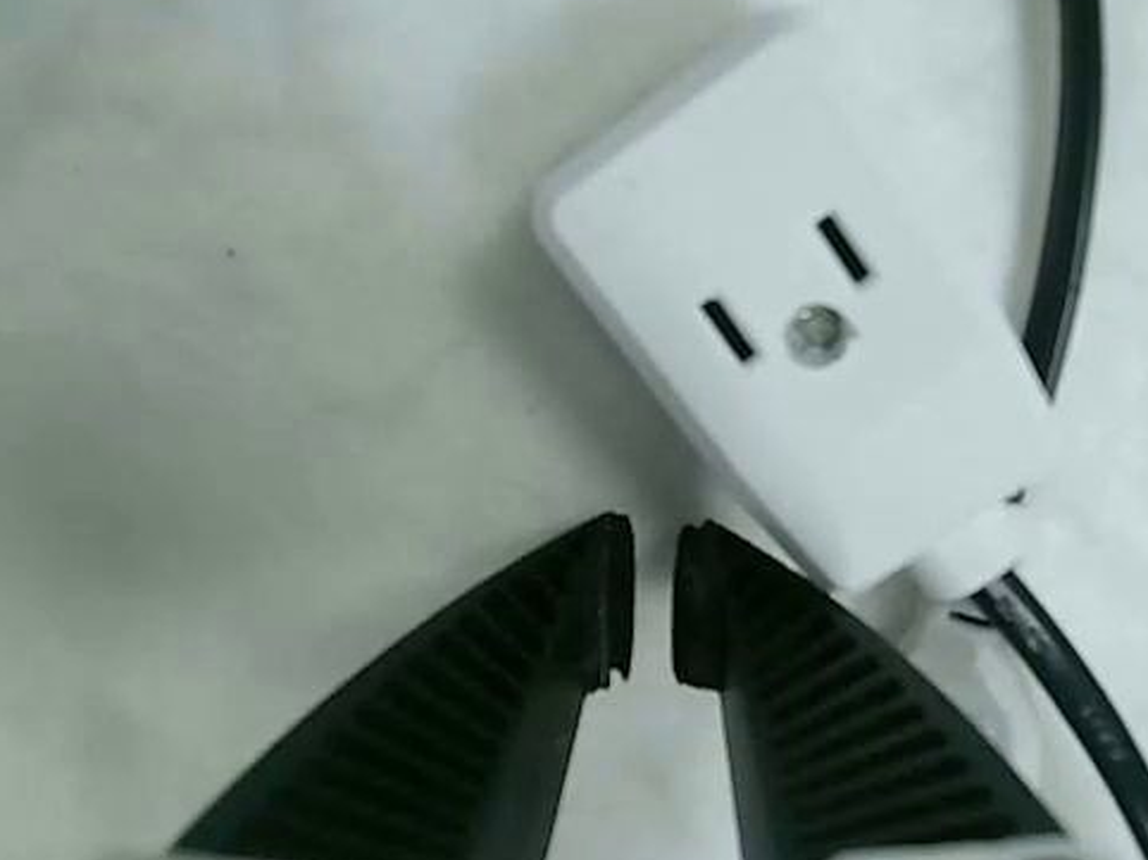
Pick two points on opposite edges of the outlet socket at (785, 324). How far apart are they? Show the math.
Physical size ≈ 3.2 cm
Edge pixels: (665, 404), (930, 230)
Size in pixels = sqrt((930 - 665)^2 + (404 - 230)^2) = 317 px
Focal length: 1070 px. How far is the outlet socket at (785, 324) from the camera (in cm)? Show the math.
Depth = focal length * physical size / size in pixels = 1070 * 3.2 / 317 = 10.8 cm
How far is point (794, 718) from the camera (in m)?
0.101
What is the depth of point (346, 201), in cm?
12.3
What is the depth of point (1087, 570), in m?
0.137
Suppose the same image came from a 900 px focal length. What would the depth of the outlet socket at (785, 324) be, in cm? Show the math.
Depth = focal length * physical size / size in pixels = 900 * 3.2 / 317 = 9.1 cm
